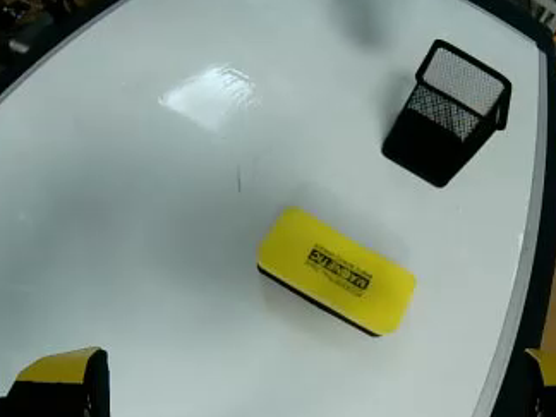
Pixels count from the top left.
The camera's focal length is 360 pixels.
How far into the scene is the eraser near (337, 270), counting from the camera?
24.3 centimetres
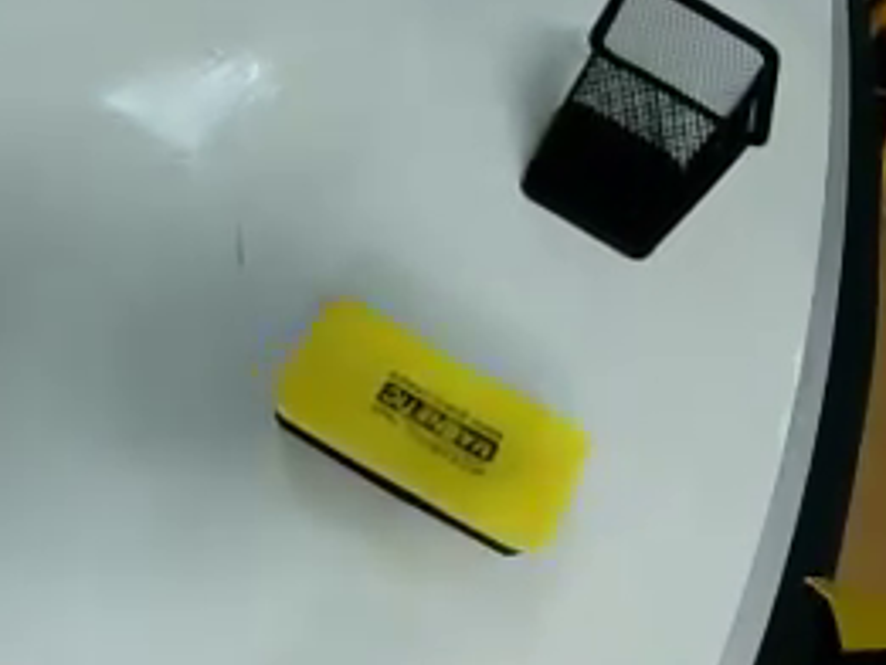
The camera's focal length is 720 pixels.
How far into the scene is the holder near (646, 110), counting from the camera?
25.8 centimetres
